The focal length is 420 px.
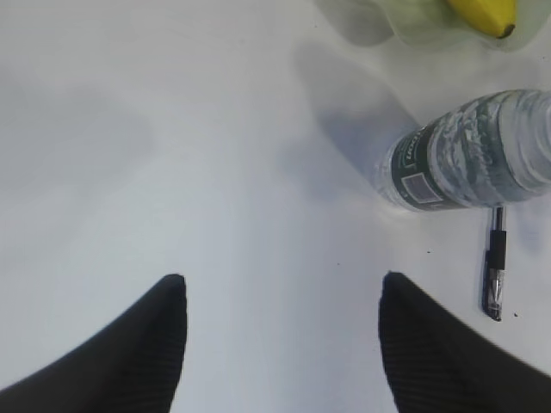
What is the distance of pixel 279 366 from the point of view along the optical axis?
303mm

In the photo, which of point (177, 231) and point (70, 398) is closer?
point (70, 398)

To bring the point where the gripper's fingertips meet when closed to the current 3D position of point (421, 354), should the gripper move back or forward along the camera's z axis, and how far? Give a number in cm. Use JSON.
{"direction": "back", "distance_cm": 3.0}

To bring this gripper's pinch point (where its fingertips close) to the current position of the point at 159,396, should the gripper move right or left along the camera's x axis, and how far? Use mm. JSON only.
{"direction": "left", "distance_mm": 29}

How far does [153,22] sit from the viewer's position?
311mm

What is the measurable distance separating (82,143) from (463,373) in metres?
0.288

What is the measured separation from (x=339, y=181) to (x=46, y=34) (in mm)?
234

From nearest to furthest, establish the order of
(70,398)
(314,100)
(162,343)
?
(70,398) → (162,343) → (314,100)

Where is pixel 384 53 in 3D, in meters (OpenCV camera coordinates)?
(0.086, -0.110, 0.335)

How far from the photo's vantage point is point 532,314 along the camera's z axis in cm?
33.4

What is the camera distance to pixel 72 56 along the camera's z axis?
11.86 inches

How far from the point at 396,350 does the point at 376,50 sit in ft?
0.915

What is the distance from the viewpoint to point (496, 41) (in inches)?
11.87

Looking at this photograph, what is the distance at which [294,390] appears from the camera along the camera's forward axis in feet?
0.993

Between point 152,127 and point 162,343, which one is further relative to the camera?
point 152,127

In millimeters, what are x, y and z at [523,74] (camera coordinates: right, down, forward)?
(204, -98, 351)

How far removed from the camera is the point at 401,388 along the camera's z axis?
0.338 feet

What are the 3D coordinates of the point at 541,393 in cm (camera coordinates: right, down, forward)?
(4.1, 3.1, 6.5)

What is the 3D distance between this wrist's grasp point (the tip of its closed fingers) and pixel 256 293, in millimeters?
189

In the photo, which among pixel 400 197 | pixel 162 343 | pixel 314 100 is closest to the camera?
pixel 162 343

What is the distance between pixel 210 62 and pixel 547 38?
28.1cm

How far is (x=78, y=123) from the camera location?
0.298 metres

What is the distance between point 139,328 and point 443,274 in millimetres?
287

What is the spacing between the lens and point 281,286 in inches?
12.12

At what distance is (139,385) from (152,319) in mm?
13

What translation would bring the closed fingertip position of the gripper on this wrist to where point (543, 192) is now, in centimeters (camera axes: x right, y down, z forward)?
(12.7, -3.2, 8.6)

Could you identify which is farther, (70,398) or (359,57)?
(359,57)
